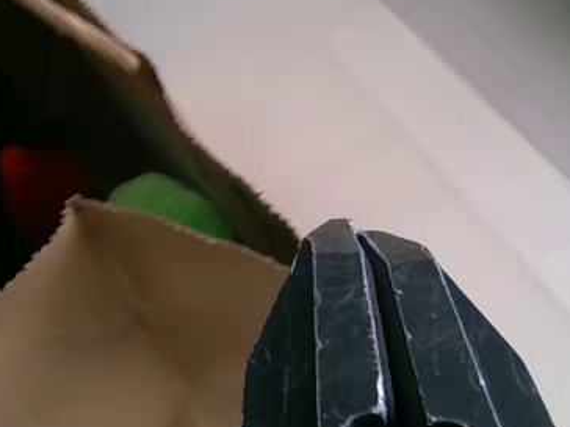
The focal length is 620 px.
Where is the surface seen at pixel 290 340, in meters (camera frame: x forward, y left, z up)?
(0.067, -0.001, -0.013)

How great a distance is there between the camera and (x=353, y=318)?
0.07 metres

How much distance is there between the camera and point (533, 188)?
0.29 metres

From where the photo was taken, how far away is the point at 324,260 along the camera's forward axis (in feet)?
0.24

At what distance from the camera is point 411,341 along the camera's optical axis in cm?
6.4

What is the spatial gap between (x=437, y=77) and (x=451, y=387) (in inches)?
11.12

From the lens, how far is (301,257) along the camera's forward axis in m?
0.08

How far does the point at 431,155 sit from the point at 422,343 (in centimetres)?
24.2

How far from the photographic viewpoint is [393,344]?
6.6cm

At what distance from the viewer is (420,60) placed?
0.33 meters

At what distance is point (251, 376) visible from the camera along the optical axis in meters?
0.07

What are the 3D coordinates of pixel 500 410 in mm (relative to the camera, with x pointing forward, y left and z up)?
(60, -21, -19)

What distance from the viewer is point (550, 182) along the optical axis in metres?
0.29

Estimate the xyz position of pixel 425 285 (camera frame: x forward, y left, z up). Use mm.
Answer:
(73, -17, -8)

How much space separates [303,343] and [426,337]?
0.043 feet

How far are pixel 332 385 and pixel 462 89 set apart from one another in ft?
0.93
